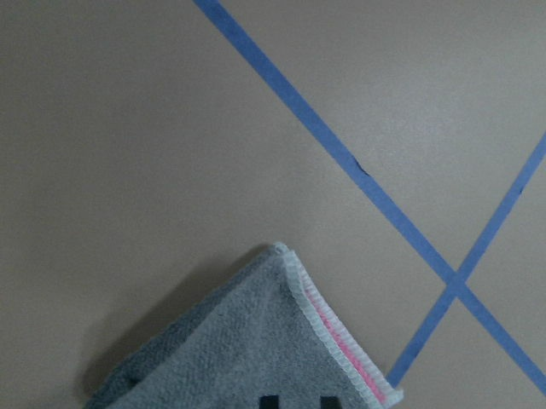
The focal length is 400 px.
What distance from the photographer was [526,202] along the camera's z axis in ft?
0.875

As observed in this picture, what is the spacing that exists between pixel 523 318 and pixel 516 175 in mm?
97

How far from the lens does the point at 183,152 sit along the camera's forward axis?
18.8 cm

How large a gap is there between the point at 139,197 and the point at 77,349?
0.072 meters

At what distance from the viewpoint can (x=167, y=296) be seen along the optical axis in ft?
0.608

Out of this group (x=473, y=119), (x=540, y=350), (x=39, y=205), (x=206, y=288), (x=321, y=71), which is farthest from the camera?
(x=540, y=350)

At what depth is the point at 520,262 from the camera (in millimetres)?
265

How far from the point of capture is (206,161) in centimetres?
19.2

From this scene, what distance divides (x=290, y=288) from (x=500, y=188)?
160mm

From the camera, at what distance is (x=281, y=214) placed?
0.205 metres

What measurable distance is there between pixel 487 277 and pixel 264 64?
19.2 cm

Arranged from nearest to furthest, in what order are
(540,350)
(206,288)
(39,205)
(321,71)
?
(39,205), (206,288), (321,71), (540,350)

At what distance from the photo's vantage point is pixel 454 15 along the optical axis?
0.246 m

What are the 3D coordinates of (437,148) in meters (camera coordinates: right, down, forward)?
(0.100, -0.035, 0.240)

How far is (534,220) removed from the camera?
27.0cm

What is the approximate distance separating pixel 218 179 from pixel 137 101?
5.1 cm

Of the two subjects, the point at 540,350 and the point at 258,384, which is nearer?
the point at 258,384

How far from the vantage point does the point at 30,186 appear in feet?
0.546

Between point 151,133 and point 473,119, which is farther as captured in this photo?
point 473,119

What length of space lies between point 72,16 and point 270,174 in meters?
0.113

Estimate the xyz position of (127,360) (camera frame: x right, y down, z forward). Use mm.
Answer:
(-64, 68, 175)

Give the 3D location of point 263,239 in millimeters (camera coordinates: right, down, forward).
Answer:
(-5, 17, 202)

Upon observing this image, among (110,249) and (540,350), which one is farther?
(540,350)
